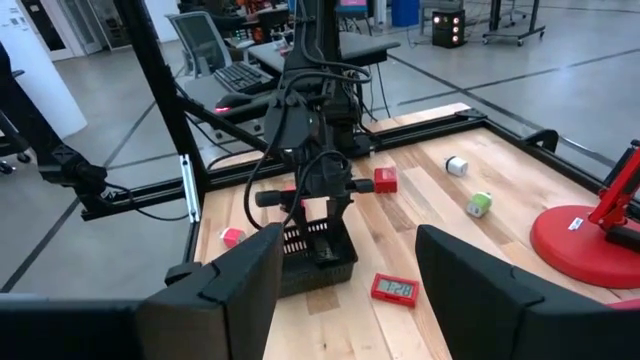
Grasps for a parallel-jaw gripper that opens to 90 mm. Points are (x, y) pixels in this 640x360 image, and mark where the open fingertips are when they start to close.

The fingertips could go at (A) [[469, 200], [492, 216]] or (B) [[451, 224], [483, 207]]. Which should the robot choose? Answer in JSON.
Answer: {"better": "A", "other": "finger_hits_object"}

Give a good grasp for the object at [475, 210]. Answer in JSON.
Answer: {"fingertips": [[461, 205], [497, 210]]}

